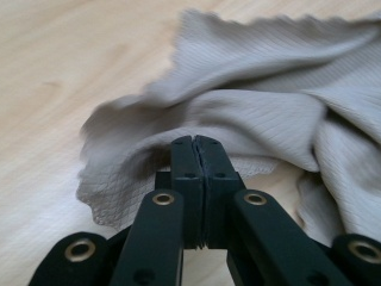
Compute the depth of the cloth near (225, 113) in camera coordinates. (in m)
0.127
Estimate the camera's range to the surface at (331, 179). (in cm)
11.3
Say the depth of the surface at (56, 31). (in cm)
16.5
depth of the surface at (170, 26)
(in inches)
6.8
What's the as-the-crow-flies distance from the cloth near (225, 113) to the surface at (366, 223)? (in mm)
71
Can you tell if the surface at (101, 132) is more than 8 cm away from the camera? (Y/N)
Y.
